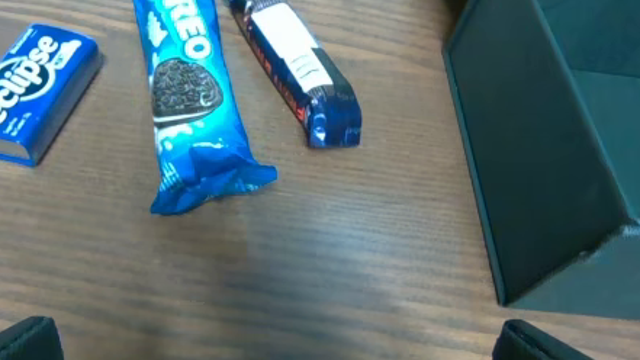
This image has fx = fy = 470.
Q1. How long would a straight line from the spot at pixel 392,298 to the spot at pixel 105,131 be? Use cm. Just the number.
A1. 16.8

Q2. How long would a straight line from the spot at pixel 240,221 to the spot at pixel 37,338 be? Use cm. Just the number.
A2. 14.6

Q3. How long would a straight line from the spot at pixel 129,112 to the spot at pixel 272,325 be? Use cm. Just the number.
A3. 13.9

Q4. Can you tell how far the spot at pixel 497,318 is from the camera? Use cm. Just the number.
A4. 22.6

